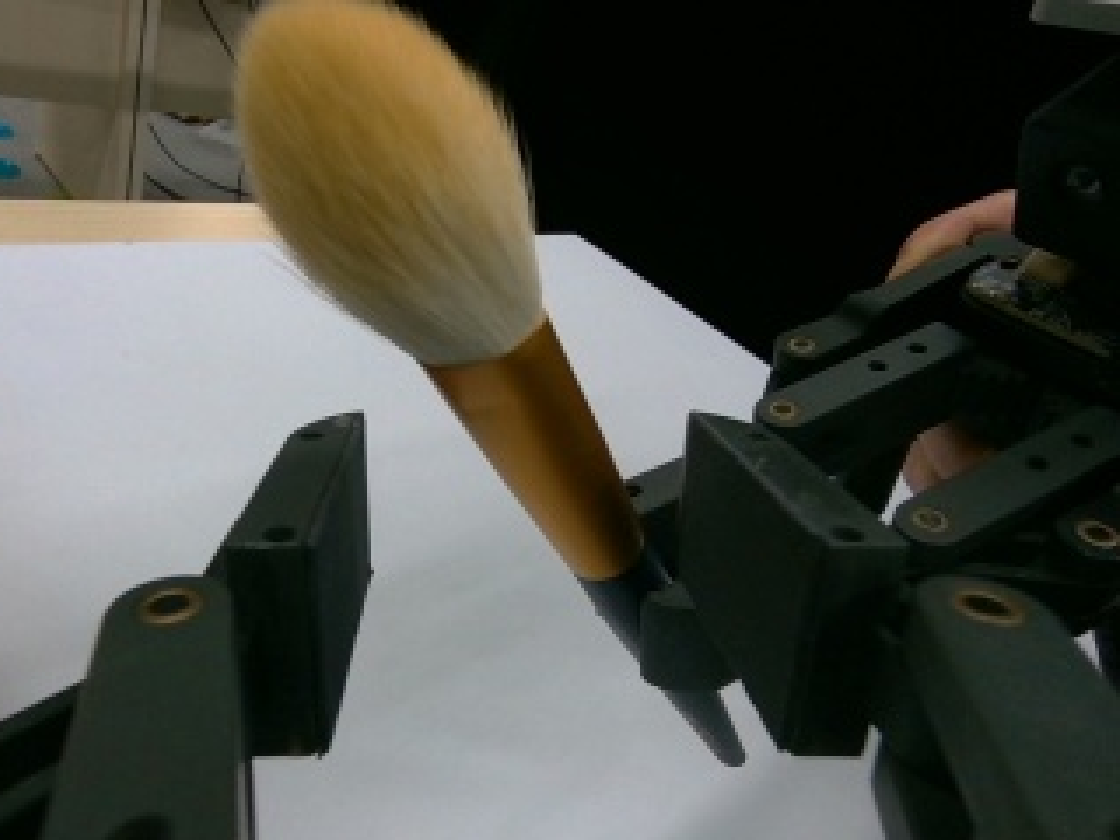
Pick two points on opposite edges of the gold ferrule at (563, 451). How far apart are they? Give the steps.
Physical size ~ 1.4 cm
Edge pixels: (504, 481), (601, 433)
Size in pixels = sqrt((601 - 504)**2 + (481 - 433)**2) = 108 px
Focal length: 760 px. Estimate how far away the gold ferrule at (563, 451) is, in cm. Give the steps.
Depth = focal length * physical size / size in pixels = 760 * 1.4 / 108 = 9.9 cm
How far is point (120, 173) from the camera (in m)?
1.634
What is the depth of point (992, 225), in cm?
17.6
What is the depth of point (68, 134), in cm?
178.5
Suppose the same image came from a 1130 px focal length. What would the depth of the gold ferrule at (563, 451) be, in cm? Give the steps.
Depth = focal length * physical size / size in pixels = 1130 * 1.4 / 108 = 14.6 cm
